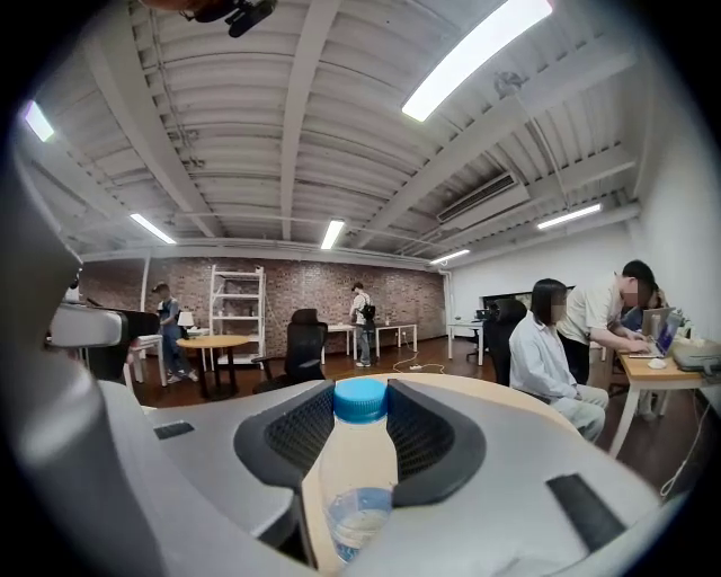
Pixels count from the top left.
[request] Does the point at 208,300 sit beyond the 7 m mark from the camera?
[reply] No
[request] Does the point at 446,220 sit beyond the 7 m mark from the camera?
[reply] No
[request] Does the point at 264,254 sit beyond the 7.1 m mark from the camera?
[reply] No
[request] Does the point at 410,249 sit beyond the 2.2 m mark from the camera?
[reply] Yes
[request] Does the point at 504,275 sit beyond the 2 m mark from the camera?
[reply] Yes
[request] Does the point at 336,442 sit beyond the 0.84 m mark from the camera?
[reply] No
